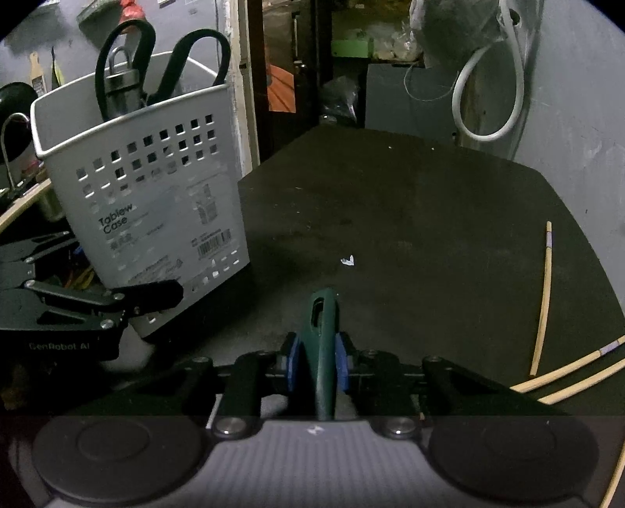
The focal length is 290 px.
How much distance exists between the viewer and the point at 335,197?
31.8 cm

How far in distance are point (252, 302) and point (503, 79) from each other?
0.737 meters

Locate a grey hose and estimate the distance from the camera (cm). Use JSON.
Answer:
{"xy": [488, 97], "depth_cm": 55.0}

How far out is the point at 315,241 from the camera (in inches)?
10.19

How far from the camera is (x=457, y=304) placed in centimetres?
20.1

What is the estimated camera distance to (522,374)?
15.1 cm

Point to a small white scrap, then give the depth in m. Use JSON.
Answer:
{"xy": [347, 261], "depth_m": 0.238}

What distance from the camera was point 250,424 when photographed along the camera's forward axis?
0.179 feet

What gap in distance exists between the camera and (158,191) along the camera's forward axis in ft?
0.459

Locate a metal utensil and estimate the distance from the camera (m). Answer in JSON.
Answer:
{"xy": [120, 81], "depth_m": 0.094}

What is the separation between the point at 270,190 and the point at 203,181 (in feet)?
0.588

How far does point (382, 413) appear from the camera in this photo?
0.060 meters

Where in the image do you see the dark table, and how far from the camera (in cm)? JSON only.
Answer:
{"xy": [410, 218], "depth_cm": 28.6}

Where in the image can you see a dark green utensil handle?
(322, 335)

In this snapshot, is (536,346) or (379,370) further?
(536,346)

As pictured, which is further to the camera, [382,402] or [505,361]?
[505,361]

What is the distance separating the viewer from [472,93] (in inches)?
22.20

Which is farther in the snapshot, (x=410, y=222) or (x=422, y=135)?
(x=422, y=135)

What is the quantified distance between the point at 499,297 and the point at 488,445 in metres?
0.199

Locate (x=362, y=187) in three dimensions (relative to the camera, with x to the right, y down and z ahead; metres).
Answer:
(0.055, -0.104, 0.338)

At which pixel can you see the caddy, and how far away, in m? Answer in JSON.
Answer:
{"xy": [148, 203], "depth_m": 0.139}

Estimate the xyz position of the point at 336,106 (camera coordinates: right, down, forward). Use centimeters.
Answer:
(12.2, -103.0, 158.1)

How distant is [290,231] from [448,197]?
20.1 centimetres
